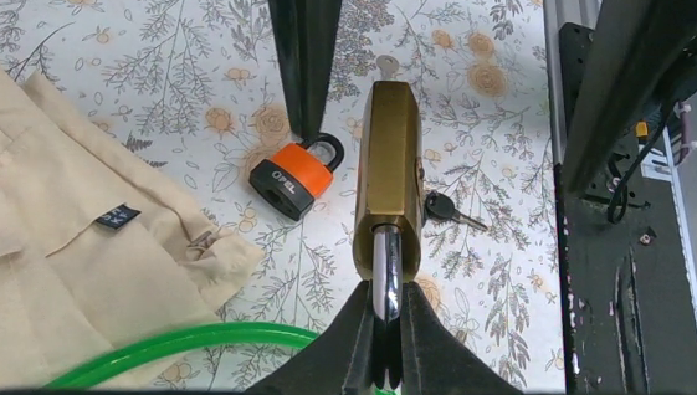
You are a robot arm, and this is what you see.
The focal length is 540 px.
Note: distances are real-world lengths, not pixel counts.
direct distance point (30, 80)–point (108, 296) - 6.5 inches
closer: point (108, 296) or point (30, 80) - point (108, 296)
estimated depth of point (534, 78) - 19.7 inches
